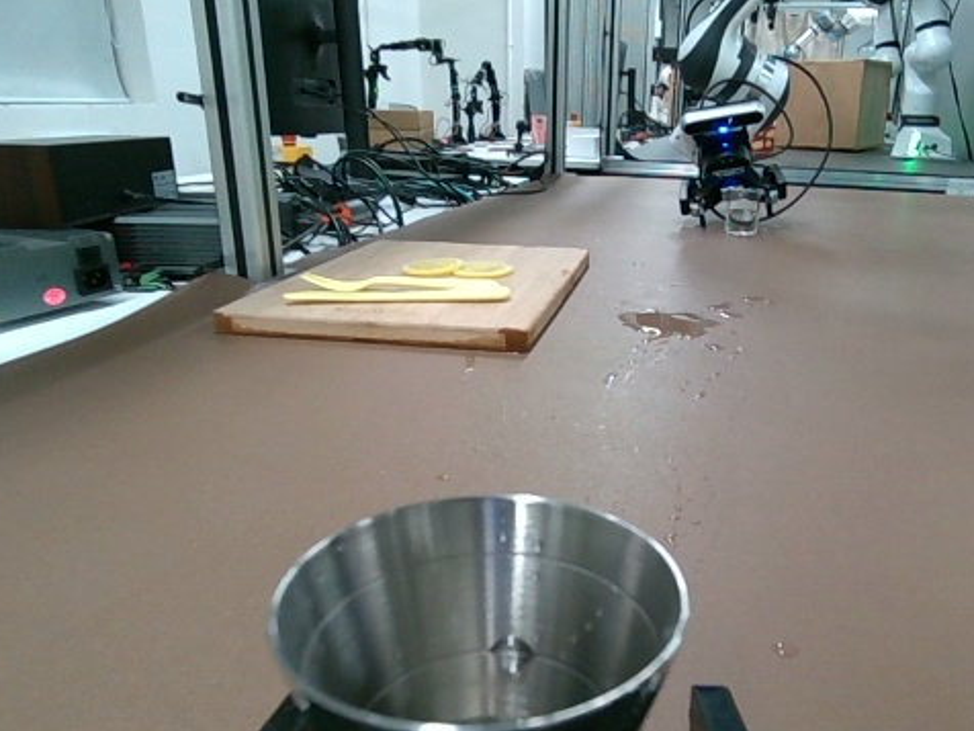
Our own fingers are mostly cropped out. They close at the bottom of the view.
The steel jigger near (479, 654) is located 5.9 centimetres from the end effector's fingertips.
